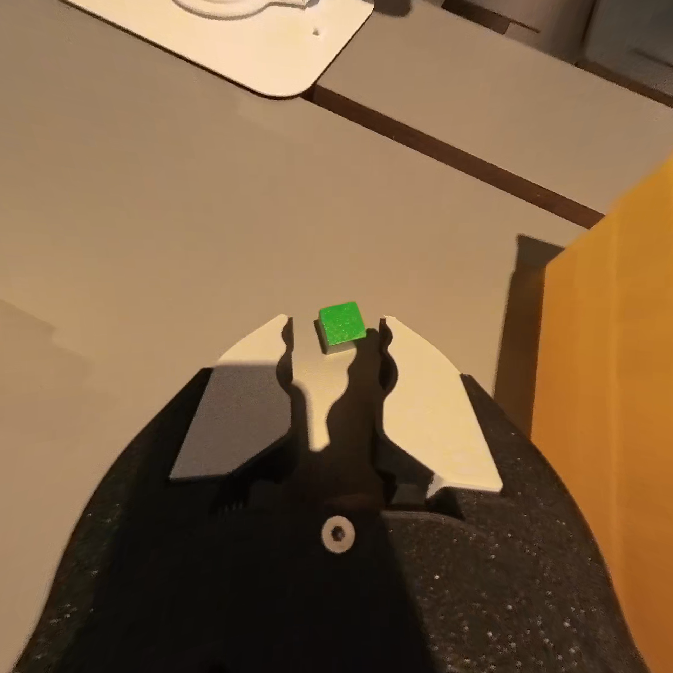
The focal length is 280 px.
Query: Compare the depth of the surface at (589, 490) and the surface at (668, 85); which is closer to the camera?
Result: It's the surface at (589, 490).
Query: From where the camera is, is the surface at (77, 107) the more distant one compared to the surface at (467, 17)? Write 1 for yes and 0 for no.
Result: 0
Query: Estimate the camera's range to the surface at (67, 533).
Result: The camera is 4.8 inches from the surface at (67, 533).
